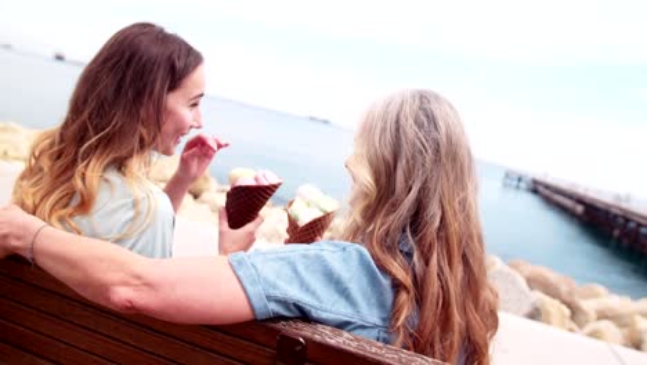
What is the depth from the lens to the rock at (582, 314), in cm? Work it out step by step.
Edge pixels: (567, 299), (588, 323)
Real size across the view ≈ 28.0 cm
Apparent size = √((588 − 567)² + (323 − 299)²) = 32 px
Focal length ≈ 600 px
Depth = focal length × real size ÷ apparent size = 600 × 28.0 ÷ 32 = 525.0 cm
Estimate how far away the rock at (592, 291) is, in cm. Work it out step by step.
Edge pixels: (576, 294), (608, 290)
Real size across the view ≈ 36.4 cm
Apparent size = √((608 − 576)² + (294 − 290)²) = 32 px
Depth = focal length × real size ÷ apparent size = 600 × 36.4 ÷ 32 = 682.5 cm
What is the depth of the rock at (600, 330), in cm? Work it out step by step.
Edge pixels: (582, 328), (624, 342)
Real size across the view ≈ 33.4 cm
Apparent size = √((624 − 582)² + (342 − 328)²) = 44 px
Depth = focal length × real size ÷ apparent size = 600 × 33.4 ÷ 44 = 455.5 cm
